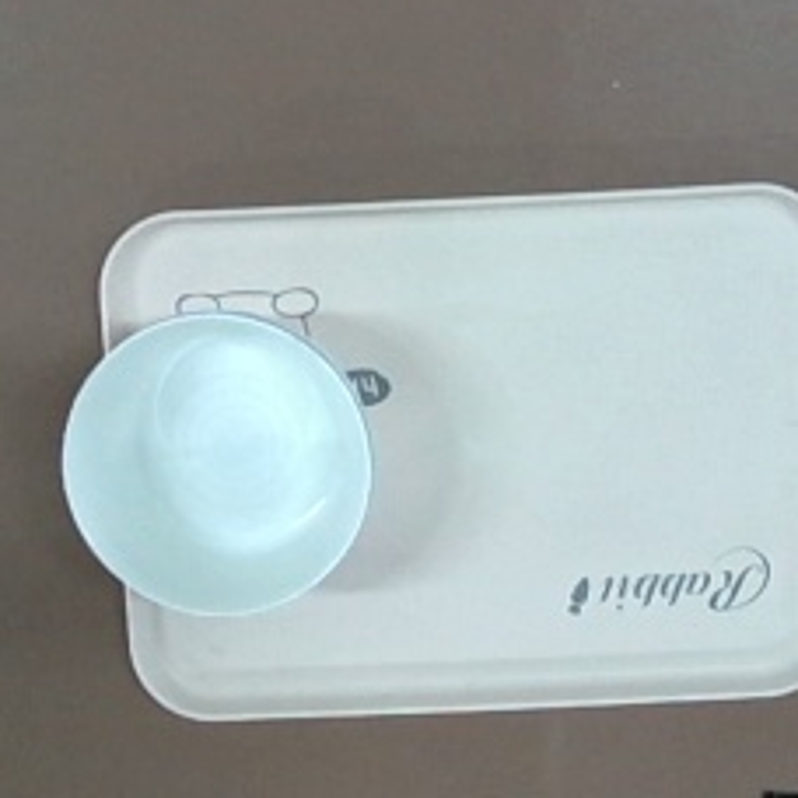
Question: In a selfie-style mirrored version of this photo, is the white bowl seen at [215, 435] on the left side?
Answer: no

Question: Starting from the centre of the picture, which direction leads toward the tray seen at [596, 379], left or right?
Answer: right

